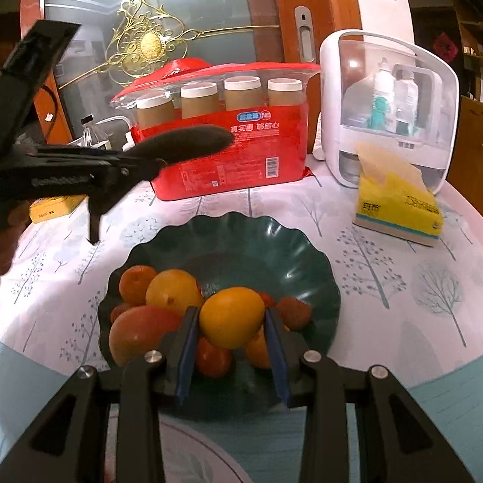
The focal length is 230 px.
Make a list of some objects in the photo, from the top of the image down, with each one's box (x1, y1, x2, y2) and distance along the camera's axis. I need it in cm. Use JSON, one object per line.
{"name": "white plastic bottle", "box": [370, 57, 396, 133], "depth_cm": 29.8}
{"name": "red plastic package", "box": [111, 58, 319, 200], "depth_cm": 33.1}
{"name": "yellow tissue pack", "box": [353, 142, 443, 246], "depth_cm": 23.8}
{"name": "dark green scalloped bowl", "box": [98, 212, 340, 420], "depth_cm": 27.6}

